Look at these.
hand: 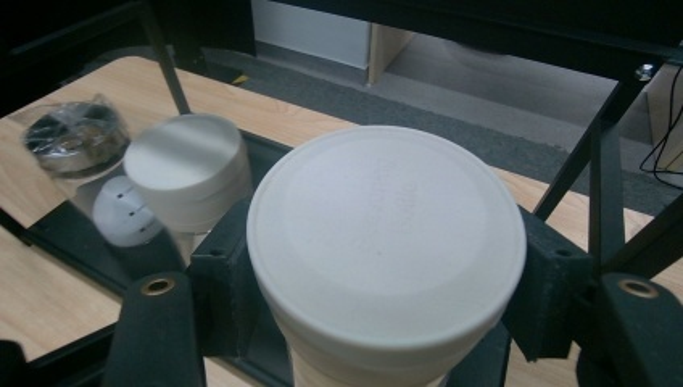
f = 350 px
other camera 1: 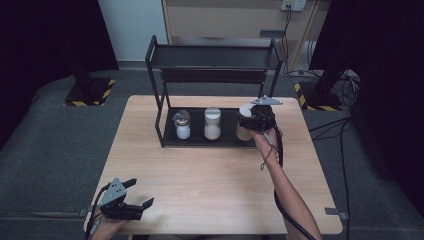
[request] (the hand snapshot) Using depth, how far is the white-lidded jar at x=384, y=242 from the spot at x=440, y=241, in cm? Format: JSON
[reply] {"answer_cm": 1.2}
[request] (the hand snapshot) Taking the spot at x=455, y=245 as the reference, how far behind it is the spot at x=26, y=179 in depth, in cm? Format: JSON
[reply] {"answer_cm": 27.9}
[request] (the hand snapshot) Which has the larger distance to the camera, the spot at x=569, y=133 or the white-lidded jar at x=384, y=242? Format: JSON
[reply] {"answer": "spot at x=569, y=133"}
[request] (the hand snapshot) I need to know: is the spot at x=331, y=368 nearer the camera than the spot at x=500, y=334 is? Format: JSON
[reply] {"answer": true}
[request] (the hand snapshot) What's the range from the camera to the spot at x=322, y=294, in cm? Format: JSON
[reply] {"answer_cm": 6.5}
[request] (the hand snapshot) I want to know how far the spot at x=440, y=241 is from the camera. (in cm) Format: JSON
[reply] {"answer_cm": 7.2}
